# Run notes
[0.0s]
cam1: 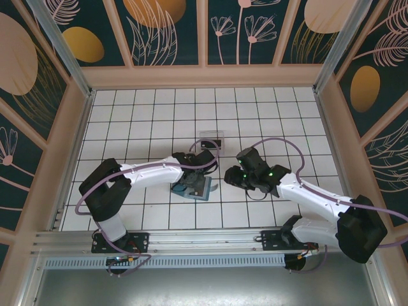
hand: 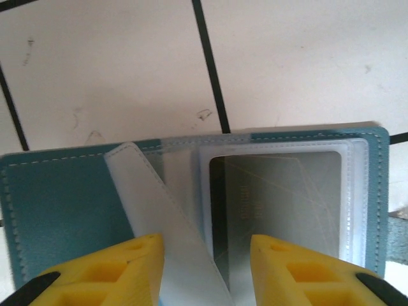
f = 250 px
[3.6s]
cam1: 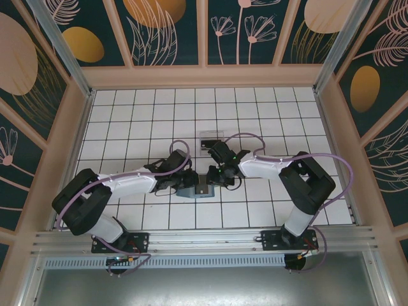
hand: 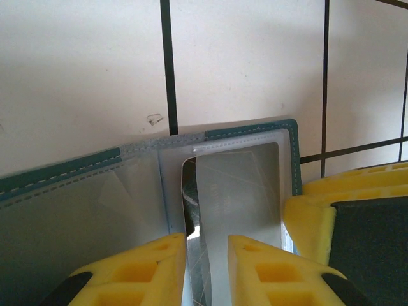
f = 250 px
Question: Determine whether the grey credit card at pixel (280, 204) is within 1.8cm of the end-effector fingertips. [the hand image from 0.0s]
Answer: no

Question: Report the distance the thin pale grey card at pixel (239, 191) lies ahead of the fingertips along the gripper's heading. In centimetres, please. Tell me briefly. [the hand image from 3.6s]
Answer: Around 3.6cm forward.

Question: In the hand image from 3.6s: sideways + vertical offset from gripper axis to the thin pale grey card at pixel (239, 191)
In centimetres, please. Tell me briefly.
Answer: Translate 1.7cm to the right and 0.0cm up.

